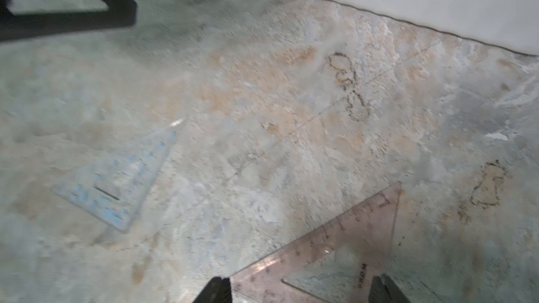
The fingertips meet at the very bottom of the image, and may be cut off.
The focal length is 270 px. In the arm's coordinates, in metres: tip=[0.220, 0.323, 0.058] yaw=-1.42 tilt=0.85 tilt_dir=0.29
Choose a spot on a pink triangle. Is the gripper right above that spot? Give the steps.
Pink triangle: pixel (323, 233)
Where the gripper would land: (312, 276)
Gap right in the image ≈ 0.007 m
Gap up in the image ≈ 0.022 m
Image right, in the arm's axes = (cos(yaw), sin(yaw)) = (cos(-1.42), sin(-1.42)) = (0.150, -0.989)
Image up, in the arm's axes = (-sin(yaw), cos(yaw)) = (0.989, 0.150)
Move = gap right × image right + gap up × image up = 0.007 × (0.150, -0.989) + 0.022 × (0.989, 0.150) = (0.023, -0.004) m
Goal = tip + move = (0.220, 0.323) + (0.023, -0.004) = (0.243, 0.319) m
Distance to move = √(0.023² + (-0.004)²) = 0.023 m
Lined up (within 0.02 m)? 0.023 ≥ 0.02, so no
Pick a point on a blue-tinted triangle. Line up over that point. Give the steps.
Blue-tinted triangle: pixel (124, 180)
Where the gripper would land: (312, 276)
Gap right in the image ≈ -0.137 m
Gap up in the image ≈ 0.056 m
Image right, in the arm's axes = (cos(yaw), sin(yaw)) = (cos(-1.42), sin(-1.42)) = (0.150, -0.989)
Image up, in the arm's axes = (-sin(yaw), cos(yaw)) = (0.989, 0.150)
Move = gap right × image right + gap up × image up = -0.137 × (0.150, -0.989) + 0.056 × (0.989, 0.150) = (0.035, 0.144) m
Goal = tip + move = (0.220, 0.323) + (0.035, 0.144) = (0.255, 0.467) m
Distance to move = √(0.035² + 0.144²) = 0.148 m
Already lined up (within 0.02 m)? 0.148 ≥ 0.02, so no
